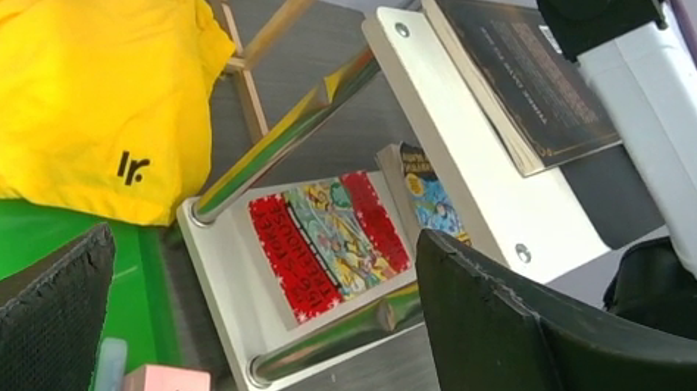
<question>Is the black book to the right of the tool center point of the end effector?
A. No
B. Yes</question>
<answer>B</answer>
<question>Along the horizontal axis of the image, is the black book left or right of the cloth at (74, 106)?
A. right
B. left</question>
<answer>A</answer>
